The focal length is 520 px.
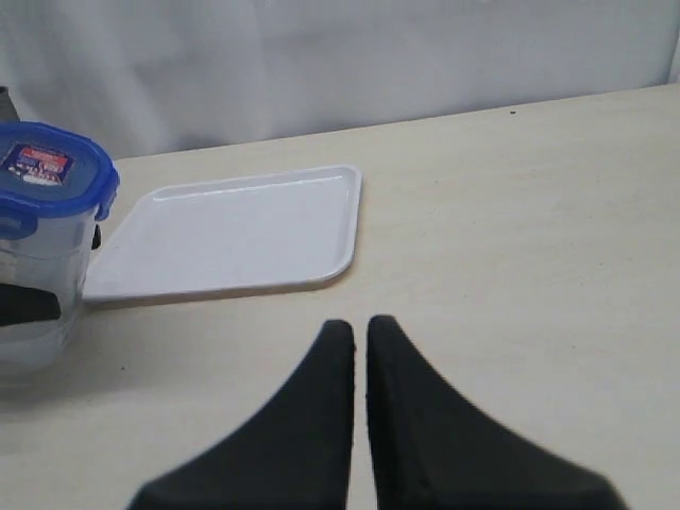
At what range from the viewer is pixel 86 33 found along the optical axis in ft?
2.264

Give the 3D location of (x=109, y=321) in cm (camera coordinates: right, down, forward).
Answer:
(-19.9, 7.7, 45.7)

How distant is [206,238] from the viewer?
0.538 m

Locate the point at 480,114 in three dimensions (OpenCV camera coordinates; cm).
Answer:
(18.1, -15.2, 67.2)

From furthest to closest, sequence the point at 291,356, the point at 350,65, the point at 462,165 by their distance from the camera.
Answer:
the point at 350,65
the point at 462,165
the point at 291,356

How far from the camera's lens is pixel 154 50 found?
2.272 ft

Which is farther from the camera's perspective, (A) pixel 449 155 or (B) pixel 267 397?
(A) pixel 449 155

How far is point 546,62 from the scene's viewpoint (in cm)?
63.3

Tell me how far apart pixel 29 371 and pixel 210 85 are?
1.418 ft

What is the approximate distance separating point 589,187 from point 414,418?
478 millimetres

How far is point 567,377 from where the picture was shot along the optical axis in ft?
1.070

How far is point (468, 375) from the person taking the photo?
341 millimetres

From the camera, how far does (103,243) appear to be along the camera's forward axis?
22.43 inches

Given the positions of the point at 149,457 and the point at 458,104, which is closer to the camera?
the point at 149,457

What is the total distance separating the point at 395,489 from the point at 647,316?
349mm

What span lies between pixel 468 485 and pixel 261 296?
402 mm

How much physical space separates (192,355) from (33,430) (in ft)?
0.379

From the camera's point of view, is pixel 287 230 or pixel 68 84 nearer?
pixel 287 230

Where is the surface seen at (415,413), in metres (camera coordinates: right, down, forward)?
(0.011, 0.026, 0.075)

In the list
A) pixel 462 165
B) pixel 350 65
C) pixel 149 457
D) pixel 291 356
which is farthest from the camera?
pixel 350 65

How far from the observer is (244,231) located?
53.6 cm

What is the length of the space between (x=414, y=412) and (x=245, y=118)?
697 millimetres

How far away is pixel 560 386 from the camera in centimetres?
32.2
